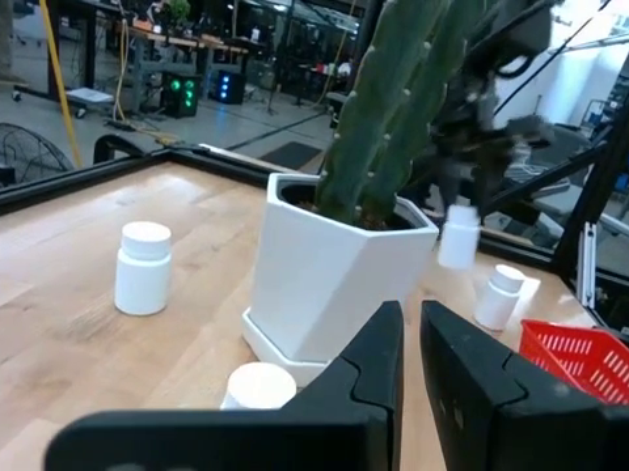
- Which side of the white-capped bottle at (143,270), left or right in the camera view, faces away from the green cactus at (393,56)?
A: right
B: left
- B: left
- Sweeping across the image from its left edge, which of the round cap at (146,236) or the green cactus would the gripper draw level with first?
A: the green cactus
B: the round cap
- B: the round cap
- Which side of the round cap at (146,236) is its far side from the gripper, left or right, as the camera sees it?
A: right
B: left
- B: left
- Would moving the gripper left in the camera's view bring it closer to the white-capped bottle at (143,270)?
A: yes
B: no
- A: yes
